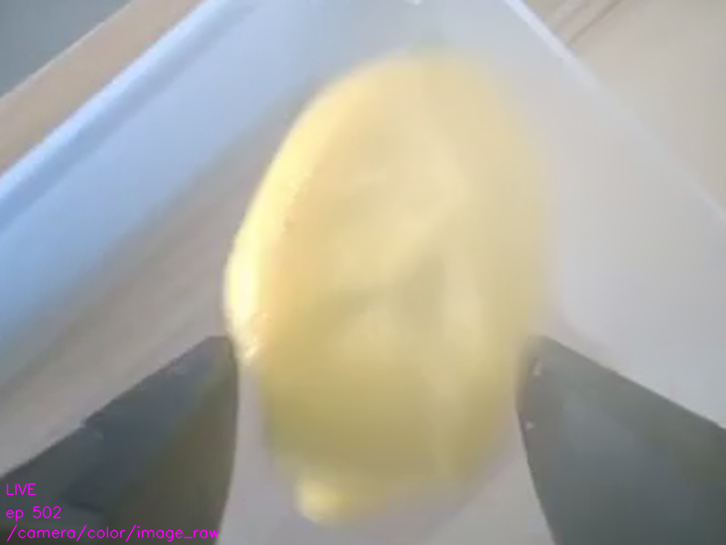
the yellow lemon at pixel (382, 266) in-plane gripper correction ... Left 0.0 in, up 0.7 in
